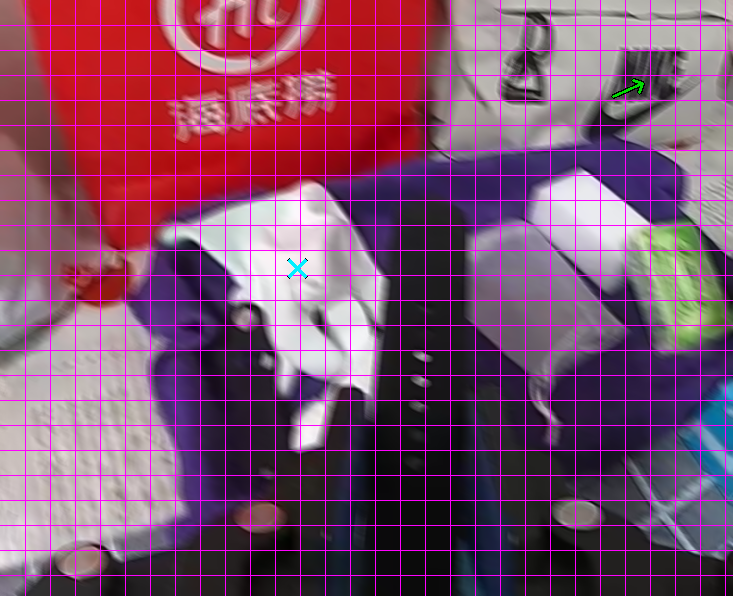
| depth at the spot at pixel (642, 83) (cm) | 39.6 |
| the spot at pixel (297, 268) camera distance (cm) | 29.8 |
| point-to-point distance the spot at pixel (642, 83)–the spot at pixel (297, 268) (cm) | 30.6 |
